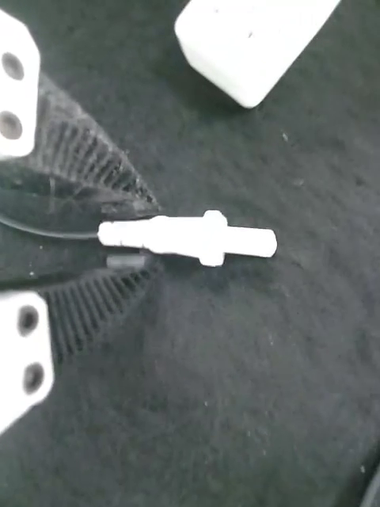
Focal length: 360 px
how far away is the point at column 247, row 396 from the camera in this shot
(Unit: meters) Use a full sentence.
The scene depth at the point at column 247, row 396 is 0.113m.
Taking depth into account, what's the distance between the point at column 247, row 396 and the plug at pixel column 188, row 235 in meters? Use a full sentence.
The segment joining the point at column 247, row 396 and the plug at pixel column 188, row 235 has a length of 0.054m.
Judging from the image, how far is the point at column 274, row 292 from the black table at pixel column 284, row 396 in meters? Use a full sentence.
The actual distance between the point at column 274, row 292 and the black table at pixel column 284, row 396 is close to 0.032m.
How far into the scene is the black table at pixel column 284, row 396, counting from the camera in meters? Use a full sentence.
Looking through the camera, the black table at pixel column 284, row 396 is about 0.111m away.
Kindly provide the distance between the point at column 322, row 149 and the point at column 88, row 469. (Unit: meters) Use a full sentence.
The vector from the point at column 322, row 149 to the point at column 88, row 469 has a length of 0.130m.
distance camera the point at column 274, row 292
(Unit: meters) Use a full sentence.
From the lens, the point at column 274, row 292 is about 0.112m away.
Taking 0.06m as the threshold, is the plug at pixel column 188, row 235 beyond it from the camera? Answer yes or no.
yes
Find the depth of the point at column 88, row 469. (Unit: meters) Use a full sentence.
In this image, the depth of the point at column 88, row 469 is roughly 0.123m.
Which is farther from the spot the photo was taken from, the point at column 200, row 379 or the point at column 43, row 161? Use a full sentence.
Between the point at column 43, row 161 and the point at column 200, row 379, the one that lies farther from the camera is the point at column 200, row 379.
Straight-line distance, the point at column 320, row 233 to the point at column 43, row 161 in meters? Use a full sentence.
The point at column 43, row 161 lies at a distance from the point at column 320, row 233 of about 0.079m.
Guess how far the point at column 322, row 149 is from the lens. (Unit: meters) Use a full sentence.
The point at column 322, row 149 is at a depth of 0.110m.
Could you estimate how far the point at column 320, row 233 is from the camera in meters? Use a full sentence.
The camera is separated from the point at column 320, row 233 by 0.110m.
